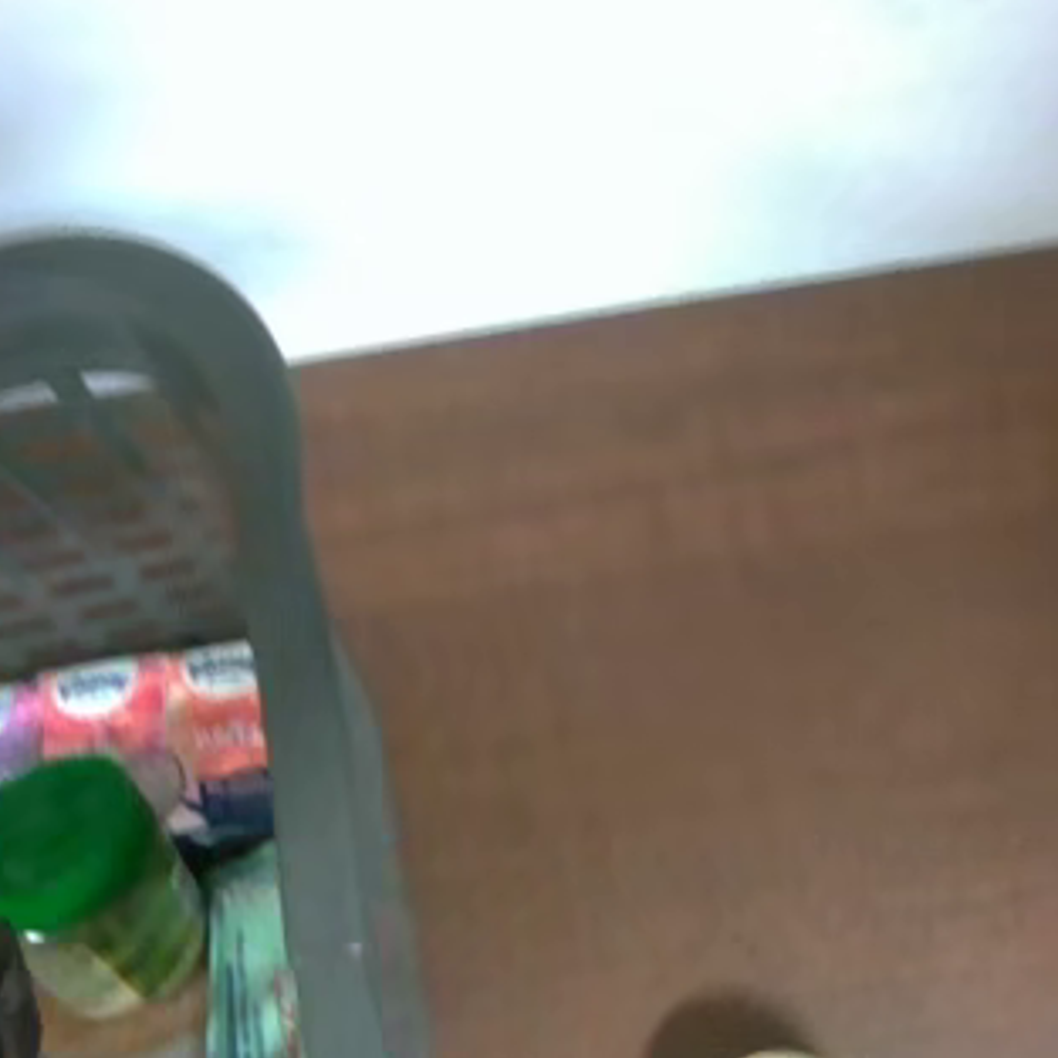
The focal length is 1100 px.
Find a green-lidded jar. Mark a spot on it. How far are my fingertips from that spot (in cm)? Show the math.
Where the fingertips would meet: pixel (585, 977), depth ≈ 9.5 cm
Green-lidded jar: pixel (69, 867), depth ≈ 38.0 cm
Ahead = object depth − fingertip depth = 38.0 − 9.5 = 28.5 cm
Right of the fingertips ≈ -18.0 cm
Down from the fingertips ≈ 6.7 cm
Distance = √(ahead² + right² + down²) = √(28.5² + (-18.0)² + 6.7²) = 34.4 cm
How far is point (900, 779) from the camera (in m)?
0.511
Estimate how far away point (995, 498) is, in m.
0.558
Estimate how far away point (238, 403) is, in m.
0.271
